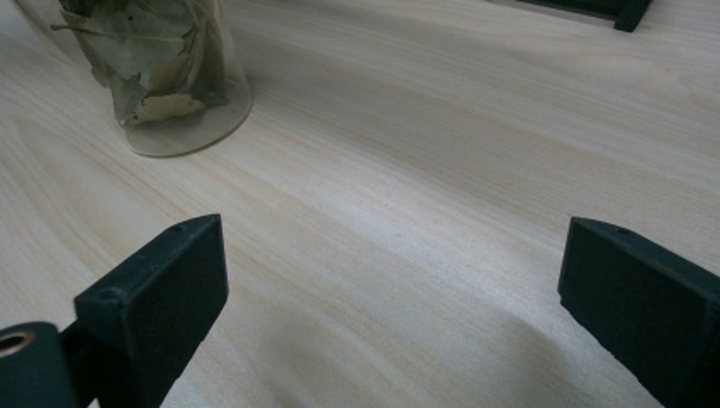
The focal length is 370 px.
**what's the real distance the point at x=67, y=215 to the point at x=371, y=203**
About 12.3 cm.

**I'm checking: the point at x=24, y=62 further than 13 cm from the camera?**
Yes.

**What's the length of the vector from the point at x=591, y=167 to the point at x=483, y=28?**
About 11.2 cm.

**How far does the camera sit from the point at x=591, y=167?**
About 14.1 cm.

**Estimate how far from the lens the point at x=67, y=215 is.**
About 14.8 cm.

